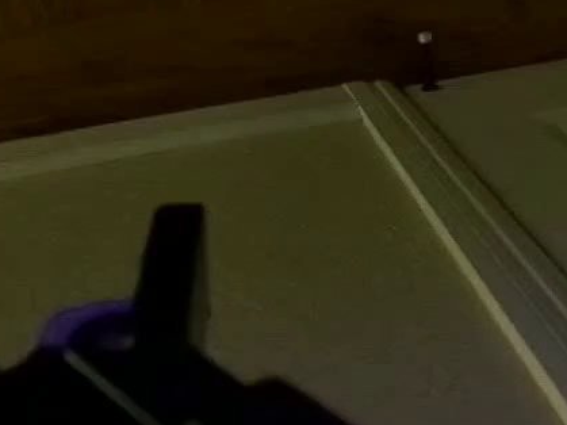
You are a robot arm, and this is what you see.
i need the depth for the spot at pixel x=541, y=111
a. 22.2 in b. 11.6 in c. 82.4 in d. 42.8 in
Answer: d
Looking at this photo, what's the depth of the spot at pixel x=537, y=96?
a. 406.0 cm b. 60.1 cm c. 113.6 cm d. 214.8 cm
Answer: c
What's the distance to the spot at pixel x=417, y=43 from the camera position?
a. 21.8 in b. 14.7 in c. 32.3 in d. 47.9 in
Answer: d
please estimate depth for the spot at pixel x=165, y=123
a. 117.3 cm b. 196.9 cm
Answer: a
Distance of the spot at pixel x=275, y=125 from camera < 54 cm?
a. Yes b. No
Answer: b
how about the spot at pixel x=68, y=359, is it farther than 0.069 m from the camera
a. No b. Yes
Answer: b
